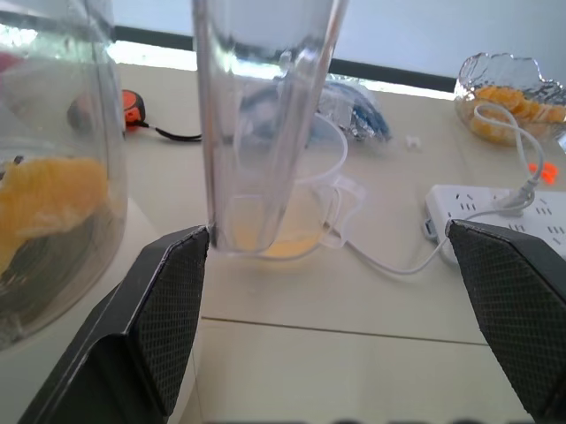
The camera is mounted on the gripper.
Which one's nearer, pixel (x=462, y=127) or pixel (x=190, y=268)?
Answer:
pixel (x=190, y=268)
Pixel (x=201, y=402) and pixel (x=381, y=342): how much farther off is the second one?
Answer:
4.3 cm
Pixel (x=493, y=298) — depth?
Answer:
7.9 cm
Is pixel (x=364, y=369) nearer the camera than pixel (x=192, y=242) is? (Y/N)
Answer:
N
